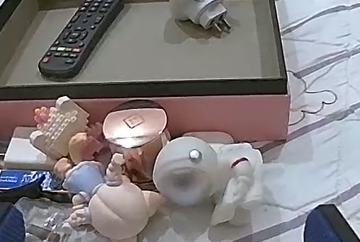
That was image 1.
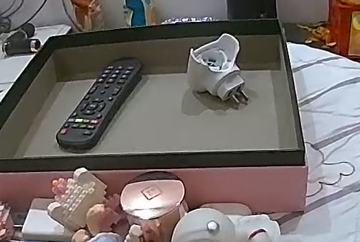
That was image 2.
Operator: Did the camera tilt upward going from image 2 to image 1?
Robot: no
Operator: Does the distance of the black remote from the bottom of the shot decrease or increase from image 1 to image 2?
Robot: decrease
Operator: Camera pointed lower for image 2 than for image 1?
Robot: no
